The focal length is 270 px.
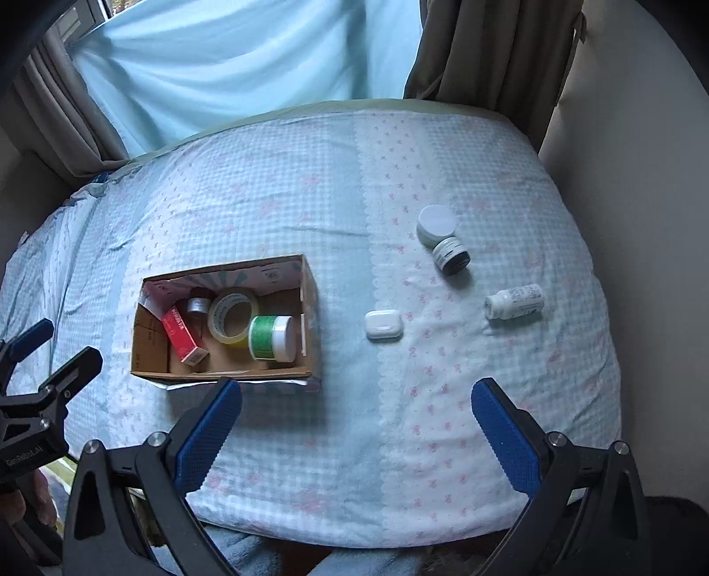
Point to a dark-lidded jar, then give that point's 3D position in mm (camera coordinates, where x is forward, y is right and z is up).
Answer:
[450,256], at (399, 148, 71)

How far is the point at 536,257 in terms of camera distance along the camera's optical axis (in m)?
0.43

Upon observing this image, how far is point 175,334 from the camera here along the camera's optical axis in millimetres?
385

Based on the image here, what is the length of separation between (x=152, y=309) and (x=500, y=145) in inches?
33.46

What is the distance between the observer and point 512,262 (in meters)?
0.43

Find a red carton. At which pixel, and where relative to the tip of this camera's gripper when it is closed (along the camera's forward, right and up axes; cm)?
(182, 335), offset (25.5, -28.8, -1.9)

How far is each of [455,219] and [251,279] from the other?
13.81 inches

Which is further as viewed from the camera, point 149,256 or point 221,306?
point 149,256

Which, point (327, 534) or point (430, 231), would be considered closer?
point (327, 534)

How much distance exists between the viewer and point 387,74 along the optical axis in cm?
70.6

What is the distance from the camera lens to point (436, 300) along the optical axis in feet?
1.39

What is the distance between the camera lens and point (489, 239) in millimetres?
452

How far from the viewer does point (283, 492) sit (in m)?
0.33

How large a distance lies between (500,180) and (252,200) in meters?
0.54

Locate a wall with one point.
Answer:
(629,177)

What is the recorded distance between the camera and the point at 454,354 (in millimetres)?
393

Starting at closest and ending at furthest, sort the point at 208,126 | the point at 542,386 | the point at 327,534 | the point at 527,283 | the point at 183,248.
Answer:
the point at 327,534, the point at 542,386, the point at 527,283, the point at 183,248, the point at 208,126

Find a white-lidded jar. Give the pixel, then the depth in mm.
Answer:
(436, 225), 429 mm

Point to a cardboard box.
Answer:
(313, 306)

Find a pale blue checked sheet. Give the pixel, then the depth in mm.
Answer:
(275, 200), 510 mm

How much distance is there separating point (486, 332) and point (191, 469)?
42.8cm

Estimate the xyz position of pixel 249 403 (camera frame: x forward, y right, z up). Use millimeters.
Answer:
(382, -165, -159)

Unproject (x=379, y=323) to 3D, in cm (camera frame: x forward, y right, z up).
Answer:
(40.8, 3.8, -3.2)
